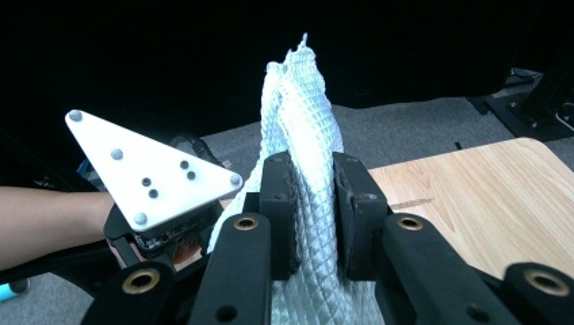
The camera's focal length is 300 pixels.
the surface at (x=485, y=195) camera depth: 411 mm.
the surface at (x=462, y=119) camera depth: 1355 mm.
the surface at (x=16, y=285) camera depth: 1121 mm.
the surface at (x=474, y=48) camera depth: 1070 mm.
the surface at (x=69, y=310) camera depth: 1066 mm.
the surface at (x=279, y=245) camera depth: 78 mm.
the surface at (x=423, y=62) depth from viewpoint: 1115 mm.
